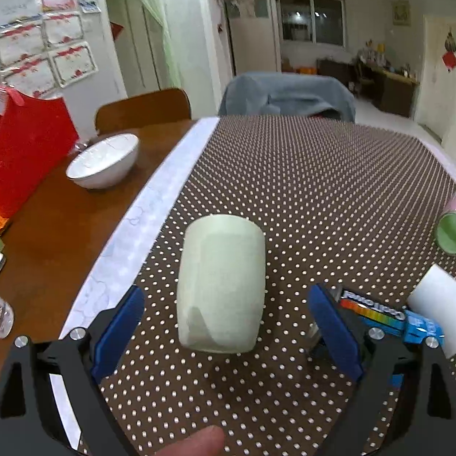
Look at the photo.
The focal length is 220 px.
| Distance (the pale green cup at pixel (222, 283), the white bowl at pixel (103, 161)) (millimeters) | 442 |
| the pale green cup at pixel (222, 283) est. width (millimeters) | 70 |
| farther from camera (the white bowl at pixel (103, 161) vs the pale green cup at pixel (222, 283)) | white bowl |
